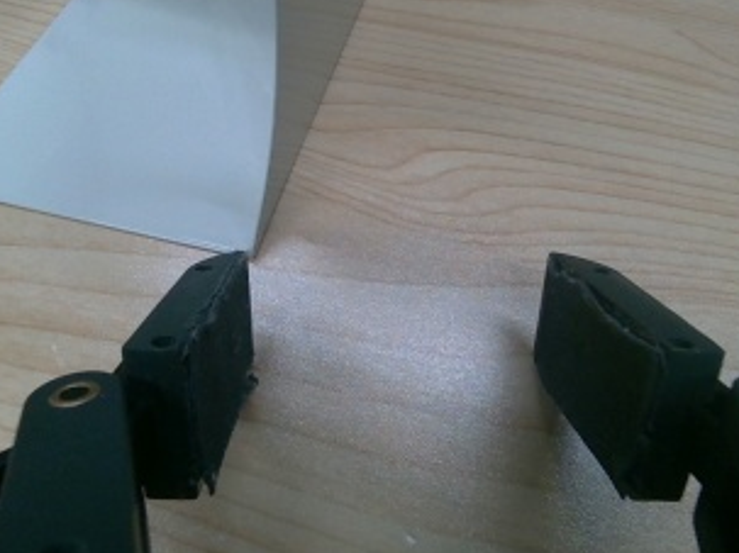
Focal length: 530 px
[request] Measure how far point <408, 393> and point <730, 534> are from each other.
A. 5.5 centimetres
B. 2.6 centimetres
C. 1.3 centimetres
[reply] A
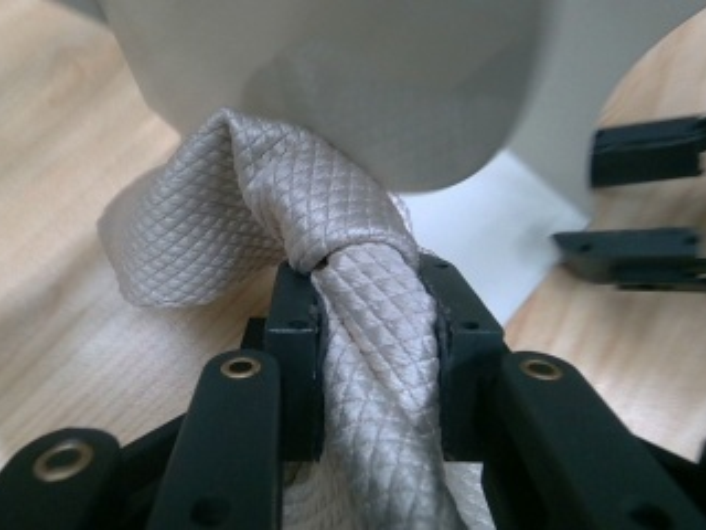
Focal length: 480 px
[request] Measure how far point <680, 164> and point <7, 323> are from each other.
A. 22.4 centimetres
B. 5.2 centimetres
C. 10.8 centimetres
[reply] A
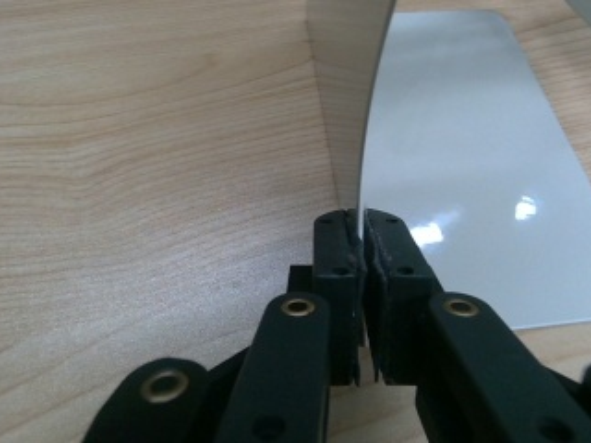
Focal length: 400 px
[request] Measure how far point <56, 342> and point <370, 218> are from each other.
A. 15.1 centimetres
B. 4.7 centimetres
C. 2.6 centimetres
D. 8.4 centimetres
[reply] D
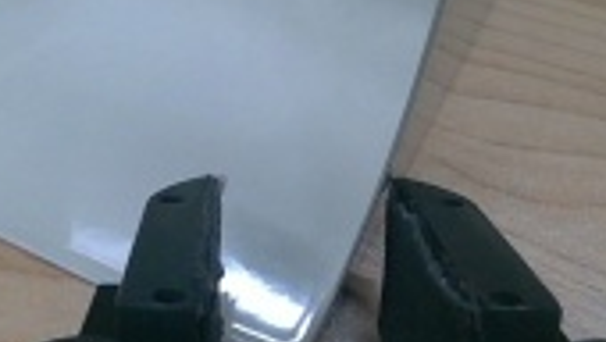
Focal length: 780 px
[request] Measure how far point <443, 133> and point <529, 222> are from each other.
[reply] 2.0 centimetres
